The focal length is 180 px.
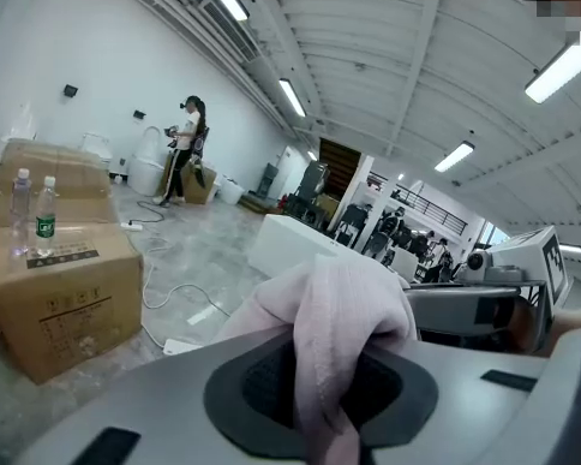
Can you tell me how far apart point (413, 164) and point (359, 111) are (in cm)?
175.2

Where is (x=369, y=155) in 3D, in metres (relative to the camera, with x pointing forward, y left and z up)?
(4.099, -1.945, 1.964)

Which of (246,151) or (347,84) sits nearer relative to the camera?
(347,84)

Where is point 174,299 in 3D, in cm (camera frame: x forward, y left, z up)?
(100.5, 72.4, -40.9)

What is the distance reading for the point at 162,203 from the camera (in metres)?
2.310

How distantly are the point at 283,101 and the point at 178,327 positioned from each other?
14.908 ft

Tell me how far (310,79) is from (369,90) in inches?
40.54

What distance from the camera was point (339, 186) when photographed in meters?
5.011

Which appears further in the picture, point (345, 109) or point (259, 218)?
point (259, 218)

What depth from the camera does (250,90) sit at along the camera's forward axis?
3.205 meters

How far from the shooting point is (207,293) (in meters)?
1.203

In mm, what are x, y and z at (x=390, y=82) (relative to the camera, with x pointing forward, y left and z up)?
(1786, -1276, 2034)

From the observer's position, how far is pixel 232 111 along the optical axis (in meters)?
3.415

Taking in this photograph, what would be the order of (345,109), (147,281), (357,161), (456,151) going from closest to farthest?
(147,281), (456,151), (345,109), (357,161)

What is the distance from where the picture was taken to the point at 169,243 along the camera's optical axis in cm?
155.0

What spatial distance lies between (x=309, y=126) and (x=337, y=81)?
2.100m

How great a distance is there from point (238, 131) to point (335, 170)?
2.797 m

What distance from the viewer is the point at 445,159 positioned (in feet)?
7.031

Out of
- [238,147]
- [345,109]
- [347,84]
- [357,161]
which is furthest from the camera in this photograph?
[357,161]

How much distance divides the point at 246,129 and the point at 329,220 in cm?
298.2

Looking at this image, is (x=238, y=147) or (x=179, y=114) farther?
(x=238, y=147)

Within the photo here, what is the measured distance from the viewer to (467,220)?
401.1 centimetres

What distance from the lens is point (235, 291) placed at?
4.533 ft
